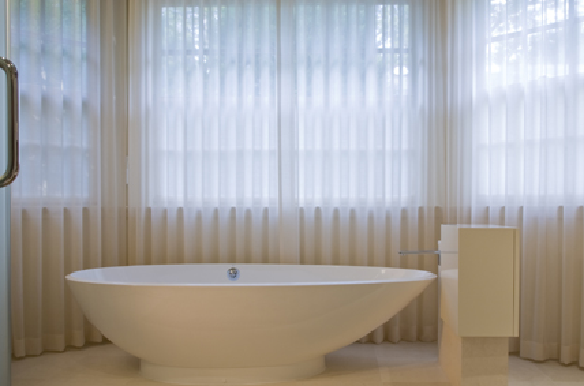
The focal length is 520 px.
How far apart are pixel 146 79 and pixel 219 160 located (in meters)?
0.76

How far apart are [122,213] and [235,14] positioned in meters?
1.59

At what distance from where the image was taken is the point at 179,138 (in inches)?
145

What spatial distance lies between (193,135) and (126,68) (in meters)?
0.68

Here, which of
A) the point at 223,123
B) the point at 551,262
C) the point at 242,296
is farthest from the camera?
the point at 223,123

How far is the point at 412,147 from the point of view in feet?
11.5

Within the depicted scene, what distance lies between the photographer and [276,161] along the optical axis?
360 cm

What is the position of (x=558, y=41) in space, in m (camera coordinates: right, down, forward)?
(1.58, -0.90, 2.97)

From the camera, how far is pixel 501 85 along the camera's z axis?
3.22m

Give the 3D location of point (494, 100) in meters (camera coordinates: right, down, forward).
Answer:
(1.31, -0.60, 3.26)

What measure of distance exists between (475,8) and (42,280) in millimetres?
3324

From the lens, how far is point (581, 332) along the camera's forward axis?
2.88m

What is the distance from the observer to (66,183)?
137 inches

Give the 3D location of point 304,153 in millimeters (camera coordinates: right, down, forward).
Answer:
(93, -273, 3581)

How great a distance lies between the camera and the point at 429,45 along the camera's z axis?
3.48 metres

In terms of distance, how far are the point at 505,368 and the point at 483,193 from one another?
1.23 m

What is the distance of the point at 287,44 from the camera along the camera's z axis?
358 cm

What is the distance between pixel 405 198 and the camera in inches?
138

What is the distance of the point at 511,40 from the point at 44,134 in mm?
3006

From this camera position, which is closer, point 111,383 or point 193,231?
point 111,383

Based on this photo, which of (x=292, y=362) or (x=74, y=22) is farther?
(x=74, y=22)

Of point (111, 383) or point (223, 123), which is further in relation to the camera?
point (223, 123)

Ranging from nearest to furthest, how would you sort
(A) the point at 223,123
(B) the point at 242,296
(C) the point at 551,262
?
(B) the point at 242,296 → (C) the point at 551,262 → (A) the point at 223,123
